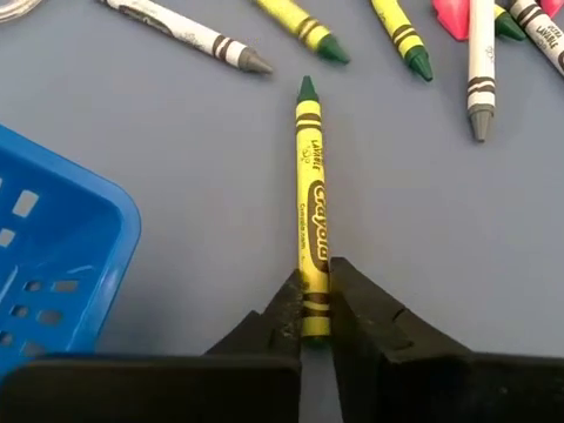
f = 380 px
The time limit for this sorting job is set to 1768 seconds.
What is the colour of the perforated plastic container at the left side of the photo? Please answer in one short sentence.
The perforated plastic container is blue.

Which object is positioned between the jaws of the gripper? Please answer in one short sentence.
A crayon is positioned between the jaws of the gripper.

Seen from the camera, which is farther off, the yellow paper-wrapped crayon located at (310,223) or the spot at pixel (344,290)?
The yellow paper-wrapped crayon located at (310,223), it's more distant.

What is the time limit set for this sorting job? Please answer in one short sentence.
The time limit for this sorting job is 1768 seconds.

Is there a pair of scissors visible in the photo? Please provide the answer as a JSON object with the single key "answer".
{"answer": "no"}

